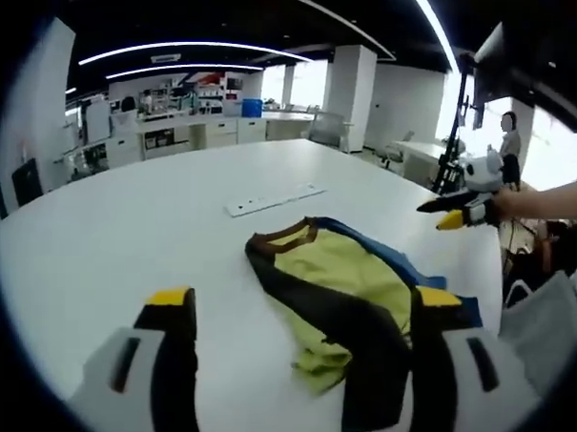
**Range to the flat white strip at (275, 200)?
A: 19.7 in
B: 11.7 in**
A

**Range to point (407, 237)?
A: 11.3 in
B: 16.1 in**
B

**Range to the white table at (132, 231)?
A: 13.5 in
B: 19.9 in
C: 29.3 in**
A

**Range to point (287, 190)?
A: 22.1 in
B: 87.1 in
C: 43.9 in**
A

